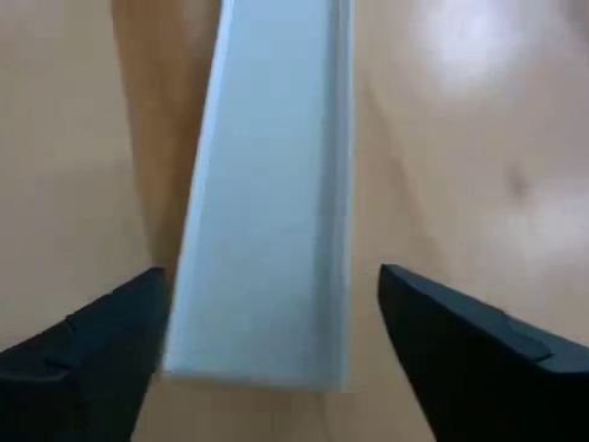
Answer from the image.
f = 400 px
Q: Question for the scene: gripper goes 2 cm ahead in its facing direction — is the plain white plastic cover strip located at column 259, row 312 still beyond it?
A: Nope
